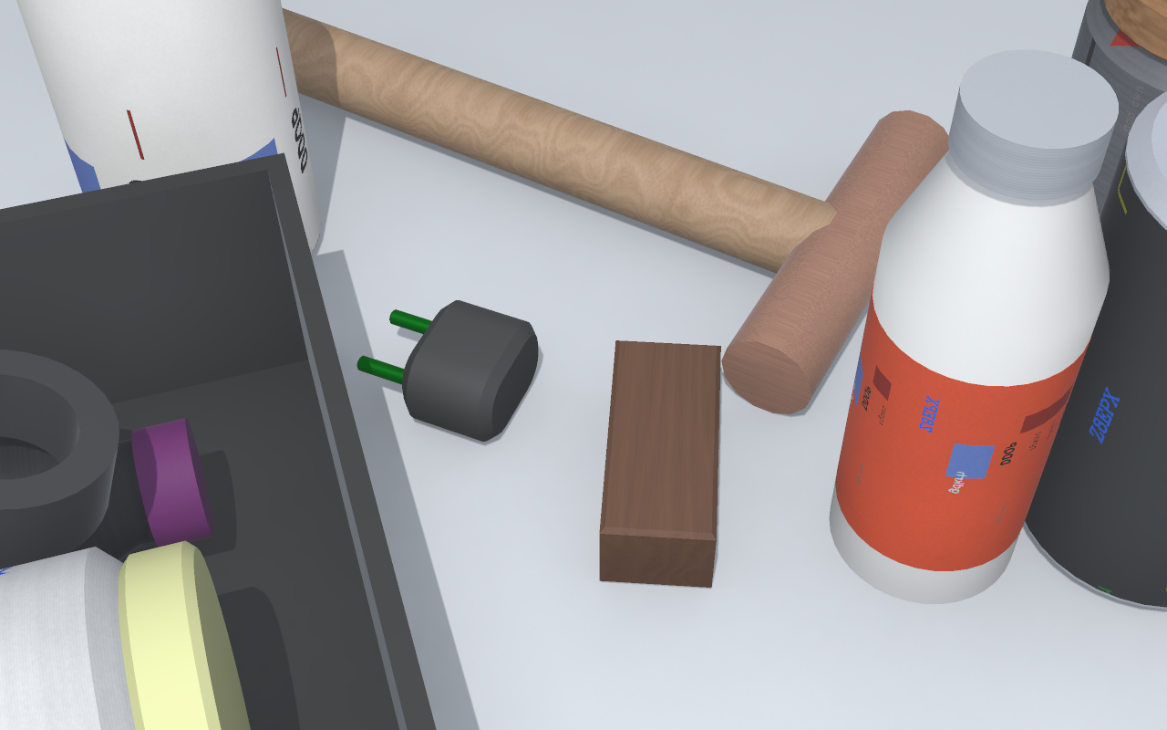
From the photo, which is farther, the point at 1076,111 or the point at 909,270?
the point at 909,270

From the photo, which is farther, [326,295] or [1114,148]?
[326,295]

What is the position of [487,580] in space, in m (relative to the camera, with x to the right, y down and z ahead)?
(-0.025, 0.055, 0.390)

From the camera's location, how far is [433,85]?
1.585 ft

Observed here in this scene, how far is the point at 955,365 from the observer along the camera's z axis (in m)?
0.319

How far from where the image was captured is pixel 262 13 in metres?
0.396

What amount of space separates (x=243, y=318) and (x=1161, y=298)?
23.6cm

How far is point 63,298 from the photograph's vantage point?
0.393 m

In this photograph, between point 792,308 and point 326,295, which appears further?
point 326,295

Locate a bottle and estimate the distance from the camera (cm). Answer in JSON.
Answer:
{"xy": [975, 331], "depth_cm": 31.1}

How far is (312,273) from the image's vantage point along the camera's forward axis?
0.358m

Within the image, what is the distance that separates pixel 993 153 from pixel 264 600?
0.209 meters

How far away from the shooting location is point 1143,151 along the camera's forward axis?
1.034 feet

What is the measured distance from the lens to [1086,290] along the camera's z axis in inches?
12.23

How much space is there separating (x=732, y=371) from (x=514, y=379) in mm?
61

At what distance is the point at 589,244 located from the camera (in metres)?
0.471

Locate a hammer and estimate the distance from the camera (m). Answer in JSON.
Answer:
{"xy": [658, 192], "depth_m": 0.456}

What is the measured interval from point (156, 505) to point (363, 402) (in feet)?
0.271

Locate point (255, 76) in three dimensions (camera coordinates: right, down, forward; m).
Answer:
(-0.086, -0.076, 0.402)
